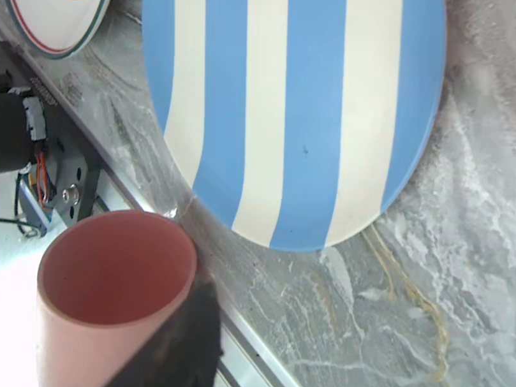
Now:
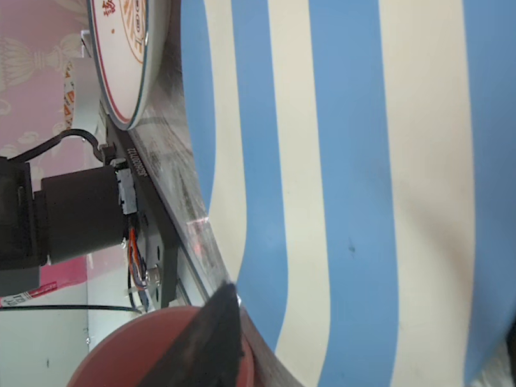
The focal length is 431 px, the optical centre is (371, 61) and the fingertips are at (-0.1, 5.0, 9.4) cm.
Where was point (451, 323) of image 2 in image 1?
[375, 179]
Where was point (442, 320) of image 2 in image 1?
[369, 179]
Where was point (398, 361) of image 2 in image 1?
[336, 213]
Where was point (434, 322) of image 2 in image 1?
[363, 183]
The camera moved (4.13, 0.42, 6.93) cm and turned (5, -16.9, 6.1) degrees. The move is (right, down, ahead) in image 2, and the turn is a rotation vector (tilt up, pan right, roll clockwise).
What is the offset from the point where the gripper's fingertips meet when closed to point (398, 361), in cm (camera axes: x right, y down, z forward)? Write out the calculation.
Match in image 1: (336, 213)
Lens distortion: small
Corrected for the turn = (336, 213) rotated by (-5, 16.9, -6.1) degrees = (485, 258)
Disparity in y = 258 - 361 = -103 px
Pixels from centre = 258 - 61 = 197 px
Depth = (focal length · move down - pixels from centre · move ahead) / disparity = (431 · 0.42 - 197 · 6.93) / (-103) = (181.02 - 1365.21) / (-103) = -1184.19 / (-103) = 11.5 cm
Right of the camera ≈ 0.7 cm
Down from the camera ≈ 7.5 cm
From the fingertips = (right, down, depth) - fingertips = (0.7, 7.5, 11.5) - (-0.1, 5.0, 9.4) = (0.8, 2.5, 2.1) cm
Between the fingers? no
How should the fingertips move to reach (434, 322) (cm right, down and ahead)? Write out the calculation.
Match in image 1: (363, 183)
Lens distortion: small
Corrected for the turn = (363, 183) rotated by (-5, 16.9, -6.1) degrees = (511, 225)
Disparity in y = 225 - 322 = -97 px
Pixels from centre = 225 - 61 = 164 px
Depth = (focal length · move down - pixels from centre · move ahead) / disparity = (431 · 0.42 - 164 · 6.93) / (-97) = (181.02 - 1136.52) / (-97) = -955.5 / (-97) = 9.9 cm
Right of the camera ≈ 1.4 cm
Down from the camera ≈ 5.6 cm
From the fingertips = (right, down, depth) - fingertips = (1.4, 5.6, 9.9) - (-0.1, 5.0, 9.4) = (1.5, 0.6, 0.5) cm
Between the fingers? yes
